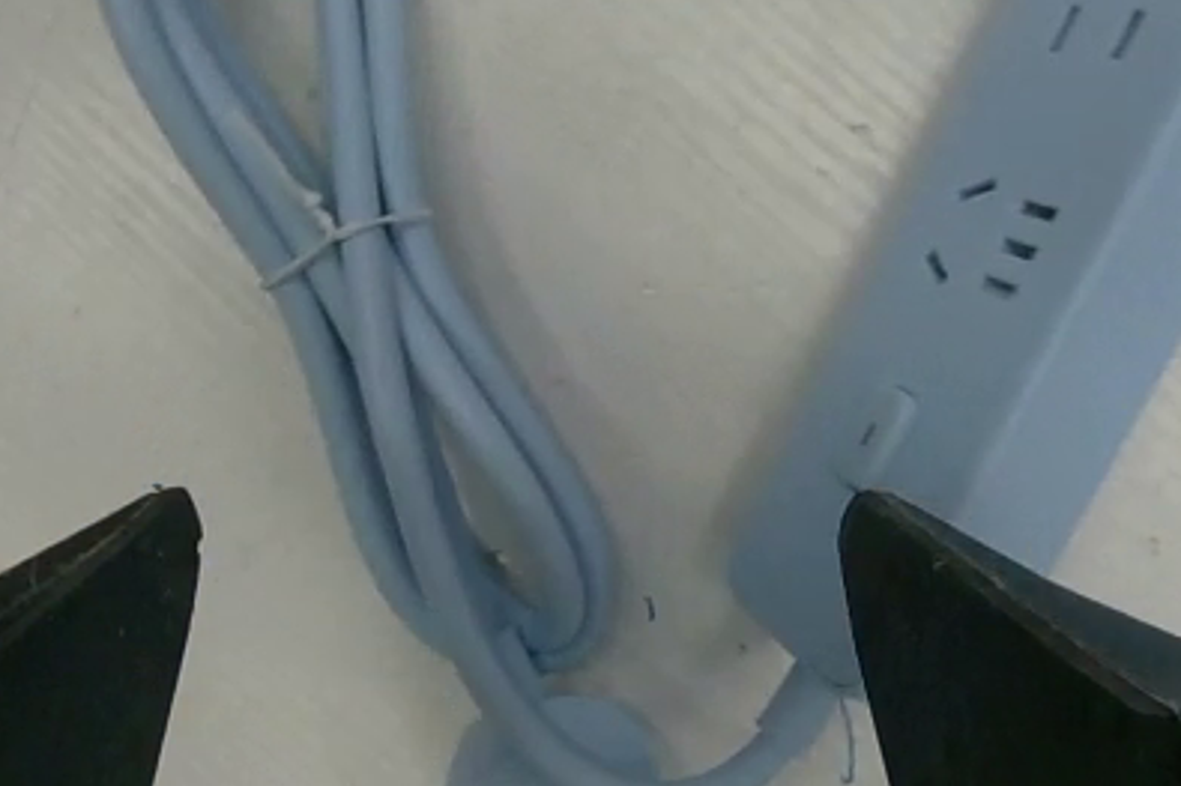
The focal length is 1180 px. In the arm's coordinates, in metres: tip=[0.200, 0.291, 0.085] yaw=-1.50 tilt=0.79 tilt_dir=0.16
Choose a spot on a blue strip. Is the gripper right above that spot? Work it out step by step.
Blue strip: pixel (1134, 153)
Spot straight below the gripper: (551, 450)
Error right in the image: about 0.085 m
Error up in the image: about 0.048 m
Image right, in the arm's axes = (cos(yaw), sin(yaw)) = (cos(-1.50), sin(-1.50)) = (0.071, -0.997)
Image up, in the arm's axes = (-sin(yaw), cos(yaw)) = (0.997, 0.071)
Move = error right * image right + error up * image up = 0.085 * (0.071, -0.997) + 0.048 * (0.997, 0.071) = (0.054, -0.081) m
New position = tip + move = (0.200, 0.291) + (0.054, -0.081) = (0.254, 0.210) m
Distance to move = sqrt(0.054^2 + (-0.081)^2) = 0.097 m
Lined up (within 0.02 m)? 0.097 >= 0.02, so no
